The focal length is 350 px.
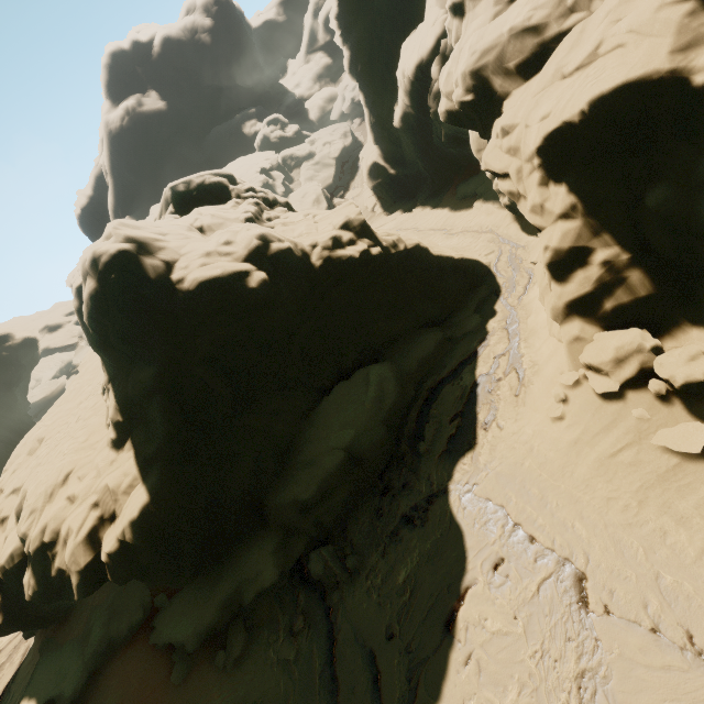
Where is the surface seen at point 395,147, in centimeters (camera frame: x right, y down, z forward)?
(459, -2154, 3716)

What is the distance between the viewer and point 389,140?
36375mm

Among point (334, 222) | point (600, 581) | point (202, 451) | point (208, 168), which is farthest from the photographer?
point (208, 168)

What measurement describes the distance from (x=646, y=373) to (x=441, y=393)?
6.59 metres

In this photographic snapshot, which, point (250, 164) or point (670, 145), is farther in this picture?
point (250, 164)

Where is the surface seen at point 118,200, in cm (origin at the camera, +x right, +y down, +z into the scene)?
(-4910, -3177, 7394)

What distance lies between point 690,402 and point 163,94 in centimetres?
9417

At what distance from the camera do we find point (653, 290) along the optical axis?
29.9 ft

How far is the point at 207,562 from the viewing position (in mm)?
11992

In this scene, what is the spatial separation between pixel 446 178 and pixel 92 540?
1404 inches

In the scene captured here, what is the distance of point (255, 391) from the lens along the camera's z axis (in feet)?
45.7

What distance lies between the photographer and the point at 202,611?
37.7ft

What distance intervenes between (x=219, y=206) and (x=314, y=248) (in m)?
5.75

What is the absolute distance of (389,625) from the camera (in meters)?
9.23

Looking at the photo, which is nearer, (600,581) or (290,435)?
(600,581)

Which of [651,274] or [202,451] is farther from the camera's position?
[202,451]

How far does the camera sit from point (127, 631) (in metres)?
12.6

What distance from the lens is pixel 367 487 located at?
12680 mm

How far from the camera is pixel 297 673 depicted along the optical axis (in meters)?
9.68

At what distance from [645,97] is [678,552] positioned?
10345mm

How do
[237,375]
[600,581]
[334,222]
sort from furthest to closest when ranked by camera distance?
[334,222]
[237,375]
[600,581]

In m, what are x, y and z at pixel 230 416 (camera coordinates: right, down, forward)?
(-4.52, 2.39, 13.08)

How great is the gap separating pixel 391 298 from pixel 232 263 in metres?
7.78
